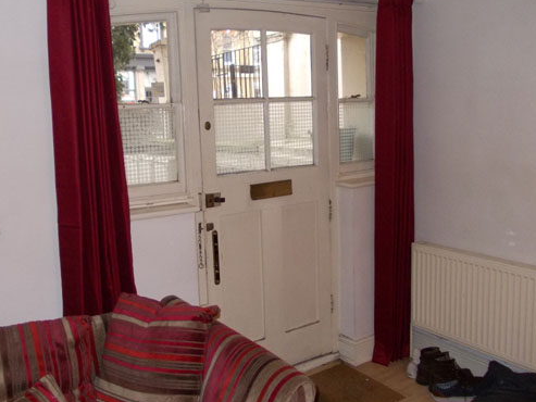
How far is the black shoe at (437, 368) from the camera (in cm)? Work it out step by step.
Edges: (417, 367), (459, 367)
Actual span across the view ≈ 23.7 cm
Apparent span = 459 − 417 = 42 px
Focal length ≈ 530 px
Distance from the camera = focal length × actual span / apparent span = 530 × 23.7 / 42 = 299.1 cm
